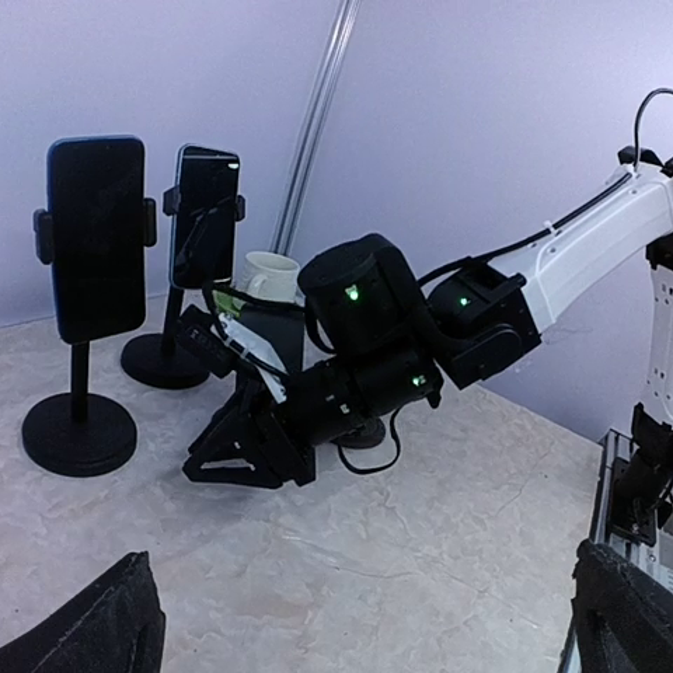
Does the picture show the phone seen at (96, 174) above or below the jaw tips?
above

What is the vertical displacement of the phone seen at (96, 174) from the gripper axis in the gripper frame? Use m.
0.058 meters up

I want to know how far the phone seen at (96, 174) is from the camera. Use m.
about 0.290 meters

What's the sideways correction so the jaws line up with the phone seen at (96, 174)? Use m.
0.178 meters to the left

